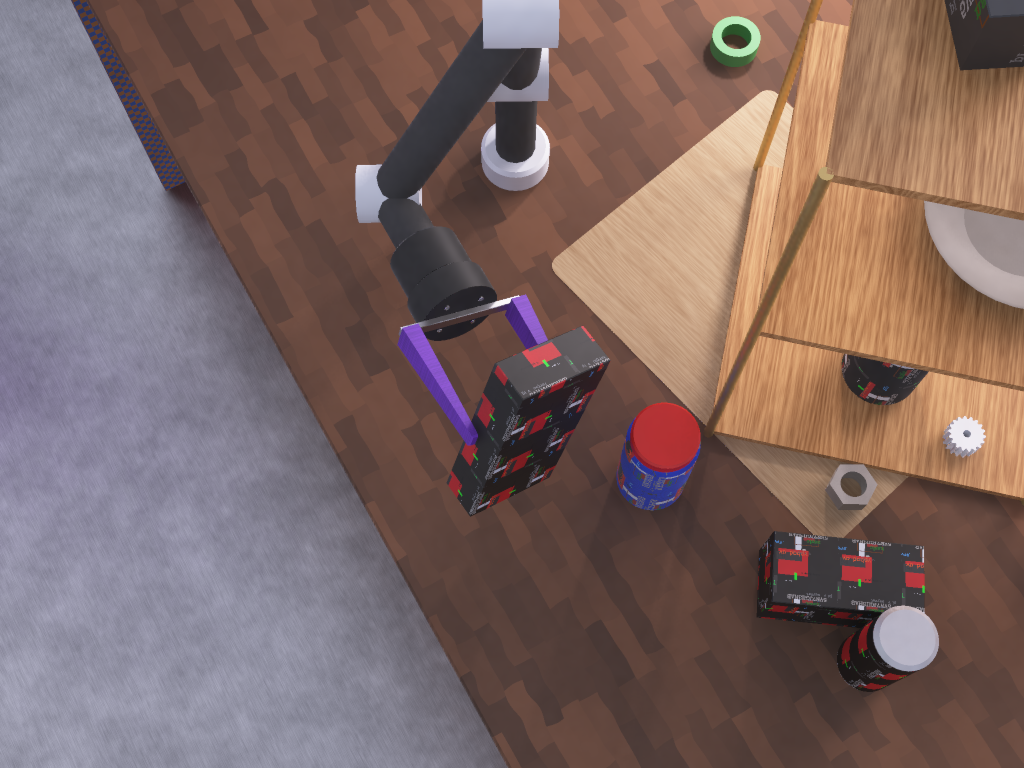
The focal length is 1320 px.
Along the camera's viewing axis, the jar seen at (658, 456) is 1.117 m out.
Along the camera's viewing axis, the box seen at (836, 579) is 1.140 m out.
Along the camera's viewing axis, the gear seen at (963, 436) is 1.235 m out.
Along the camera's viewing axis, the spot at (913, 379) is 1.199 m out.
Along the camera's viewing axis, the spot at (548, 467) is 1.173 m out.
Along the camera's viewing axis, the spot at (943, 310) is 1.034 m out.
In this image, the depth of the spot at (193, 205) is roughly 2.078 m.
